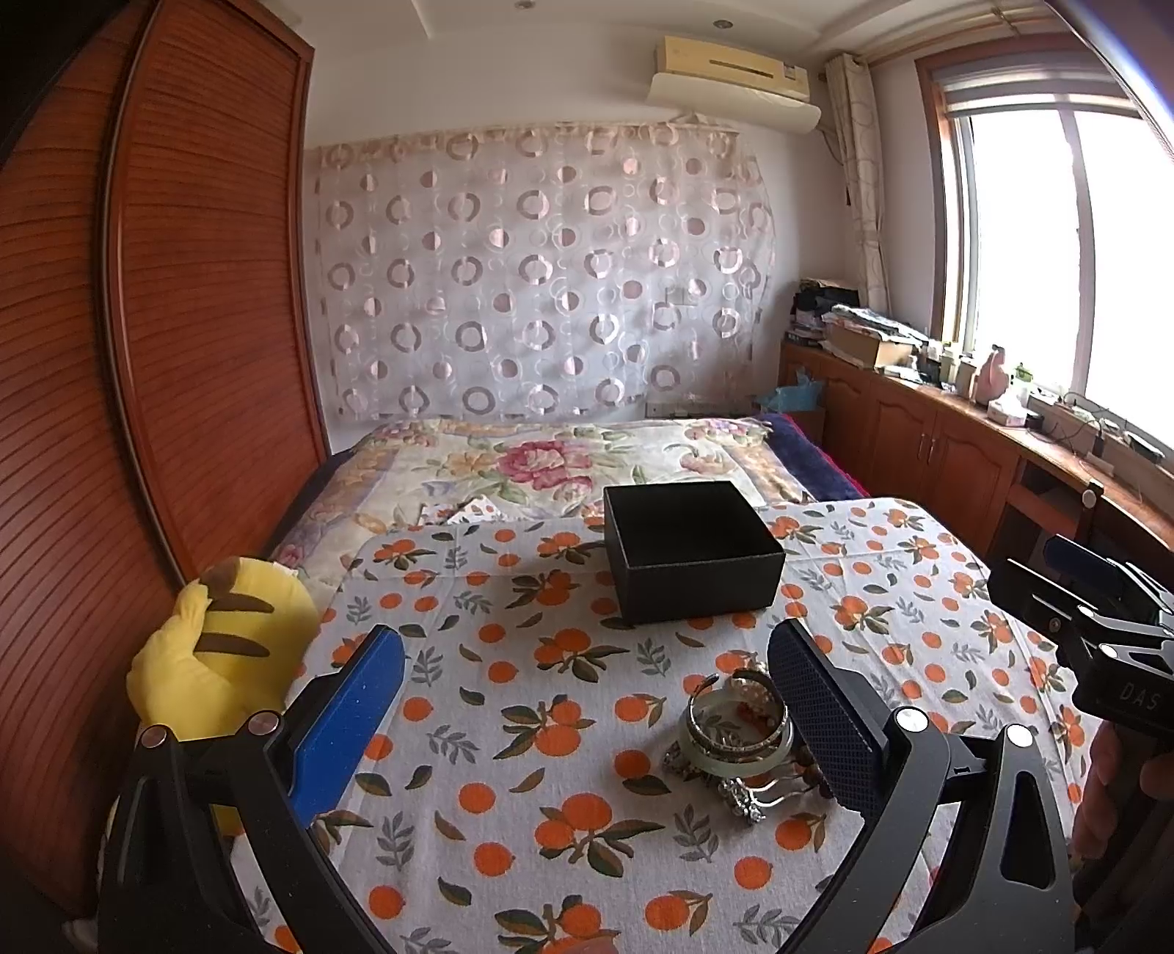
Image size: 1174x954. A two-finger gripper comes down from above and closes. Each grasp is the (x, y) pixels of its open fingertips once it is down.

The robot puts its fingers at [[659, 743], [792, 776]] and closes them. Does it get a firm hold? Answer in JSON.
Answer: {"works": true}

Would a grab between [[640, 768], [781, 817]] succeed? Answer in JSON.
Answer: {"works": false, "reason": "slips"}

